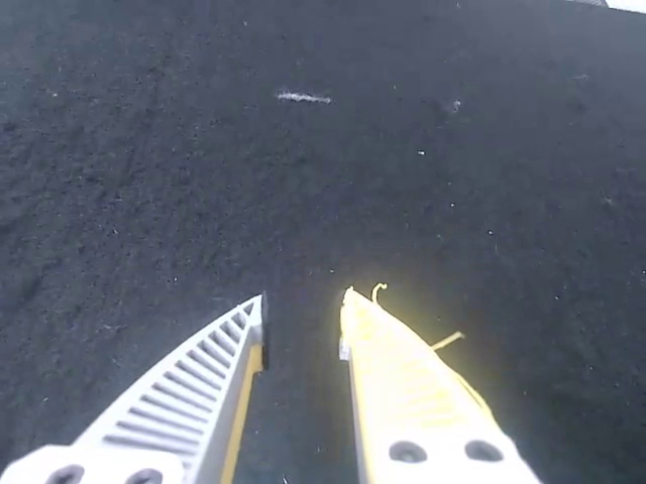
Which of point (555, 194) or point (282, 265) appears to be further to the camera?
point (555, 194)

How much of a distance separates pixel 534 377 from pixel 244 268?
0.143 meters

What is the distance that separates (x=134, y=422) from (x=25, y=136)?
21.5cm

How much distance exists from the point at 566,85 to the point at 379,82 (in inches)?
5.65

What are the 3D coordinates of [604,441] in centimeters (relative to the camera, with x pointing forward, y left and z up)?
(20.0, -12.8, -9.0)

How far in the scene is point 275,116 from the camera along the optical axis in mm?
277

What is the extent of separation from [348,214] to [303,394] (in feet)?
0.319

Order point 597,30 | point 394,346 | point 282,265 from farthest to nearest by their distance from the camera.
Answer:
point 597,30
point 282,265
point 394,346

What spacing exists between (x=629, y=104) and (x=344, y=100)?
0.705 ft

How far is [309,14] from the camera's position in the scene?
33.9cm

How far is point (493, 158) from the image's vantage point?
28.5cm

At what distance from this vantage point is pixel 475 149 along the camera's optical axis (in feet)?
0.941

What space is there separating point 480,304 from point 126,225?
177mm

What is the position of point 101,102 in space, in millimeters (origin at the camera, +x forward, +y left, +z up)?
(263, 120, 76)

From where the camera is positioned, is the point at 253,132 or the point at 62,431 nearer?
the point at 62,431

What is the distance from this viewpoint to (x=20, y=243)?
0.209 metres

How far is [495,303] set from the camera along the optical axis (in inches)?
9.03

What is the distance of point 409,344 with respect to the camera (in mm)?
103

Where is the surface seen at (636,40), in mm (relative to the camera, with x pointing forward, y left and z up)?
(384, -274, 164)

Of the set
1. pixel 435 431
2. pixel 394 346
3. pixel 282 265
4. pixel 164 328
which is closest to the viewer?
pixel 435 431

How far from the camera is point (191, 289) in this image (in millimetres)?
209

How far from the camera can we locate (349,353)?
109mm

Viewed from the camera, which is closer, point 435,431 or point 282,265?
point 435,431
